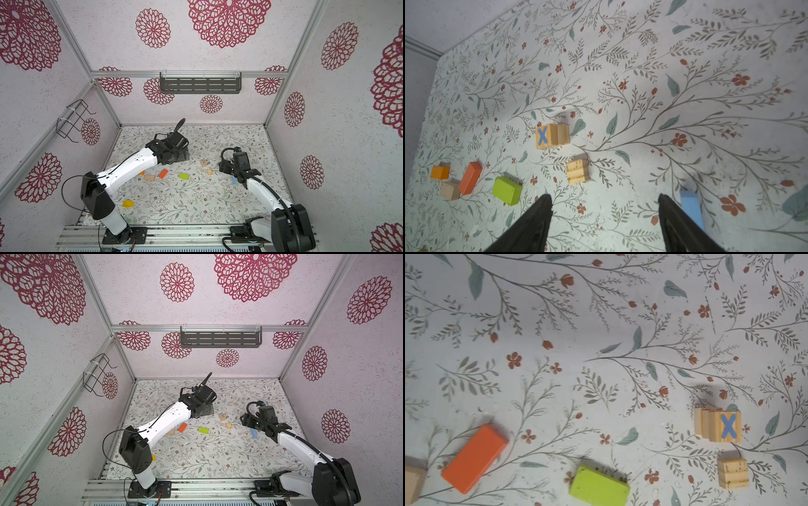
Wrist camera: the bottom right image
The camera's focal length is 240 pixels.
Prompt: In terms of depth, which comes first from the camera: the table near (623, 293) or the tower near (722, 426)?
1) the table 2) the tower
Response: 2)

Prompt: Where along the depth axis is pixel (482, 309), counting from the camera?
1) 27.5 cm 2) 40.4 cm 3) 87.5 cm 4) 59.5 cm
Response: 1)

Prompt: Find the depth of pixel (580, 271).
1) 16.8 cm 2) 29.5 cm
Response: 2)

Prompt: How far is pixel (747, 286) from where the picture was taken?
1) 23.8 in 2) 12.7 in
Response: 2)

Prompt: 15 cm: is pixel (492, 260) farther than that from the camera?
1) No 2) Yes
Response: 2)

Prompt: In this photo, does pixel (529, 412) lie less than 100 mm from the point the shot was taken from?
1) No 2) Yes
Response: 1)

